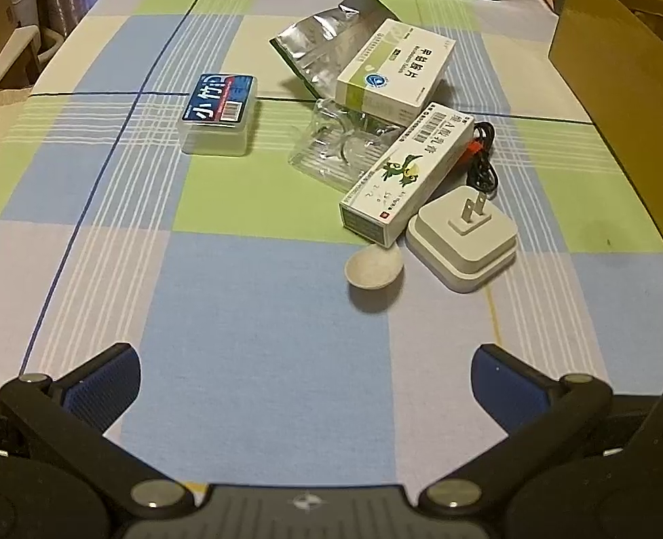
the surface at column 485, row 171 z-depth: 39.4 centimeters
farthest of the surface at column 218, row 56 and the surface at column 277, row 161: The surface at column 218, row 56
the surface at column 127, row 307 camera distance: 30.2 centimeters
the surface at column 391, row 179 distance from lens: 34.2 centimeters
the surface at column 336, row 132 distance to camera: 40.6 centimeters
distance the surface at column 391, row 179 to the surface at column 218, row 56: 26.5 centimeters
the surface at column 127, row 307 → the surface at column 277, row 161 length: 16.8 centimeters
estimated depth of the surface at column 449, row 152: 35.5 centimeters
